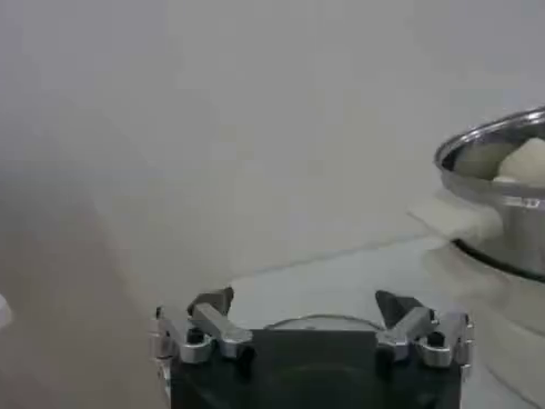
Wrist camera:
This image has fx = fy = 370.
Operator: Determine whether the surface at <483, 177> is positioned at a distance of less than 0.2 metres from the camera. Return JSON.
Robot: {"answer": false}
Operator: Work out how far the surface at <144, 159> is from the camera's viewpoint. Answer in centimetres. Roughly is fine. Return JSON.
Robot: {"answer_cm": 68}
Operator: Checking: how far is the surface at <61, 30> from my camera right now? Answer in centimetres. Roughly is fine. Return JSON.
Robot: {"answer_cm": 62}
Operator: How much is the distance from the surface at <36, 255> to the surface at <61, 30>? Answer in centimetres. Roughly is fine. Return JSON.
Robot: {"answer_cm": 46}
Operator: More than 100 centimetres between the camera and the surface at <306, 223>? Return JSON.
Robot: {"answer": false}
